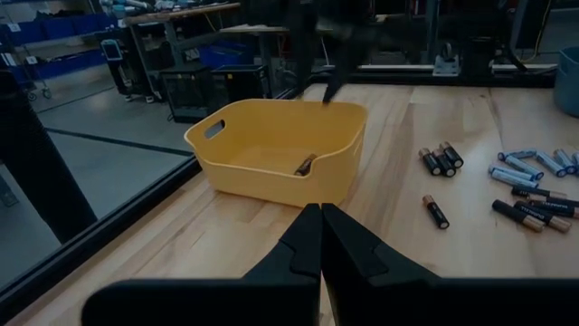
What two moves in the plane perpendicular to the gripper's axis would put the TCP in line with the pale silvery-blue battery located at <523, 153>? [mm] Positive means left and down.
-280, 55
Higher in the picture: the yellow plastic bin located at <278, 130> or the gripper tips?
the yellow plastic bin located at <278, 130>
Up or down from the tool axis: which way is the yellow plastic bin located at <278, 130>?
down
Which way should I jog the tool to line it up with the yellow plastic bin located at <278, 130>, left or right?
left
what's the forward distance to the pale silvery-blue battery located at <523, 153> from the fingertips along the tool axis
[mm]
253
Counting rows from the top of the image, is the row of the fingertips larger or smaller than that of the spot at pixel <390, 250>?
smaller
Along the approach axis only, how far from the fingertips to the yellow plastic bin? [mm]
326
